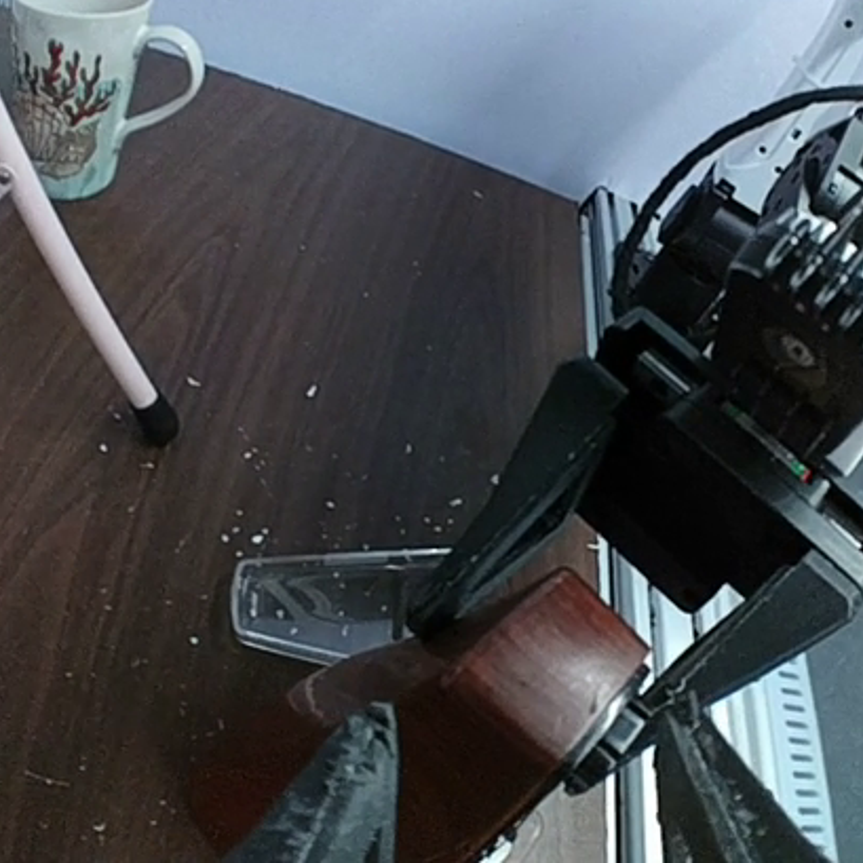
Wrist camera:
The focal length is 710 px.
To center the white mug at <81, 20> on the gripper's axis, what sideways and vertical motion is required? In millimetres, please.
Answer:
257 millimetres left / 138 millimetres up
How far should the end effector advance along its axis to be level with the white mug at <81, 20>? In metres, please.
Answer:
0.31 metres
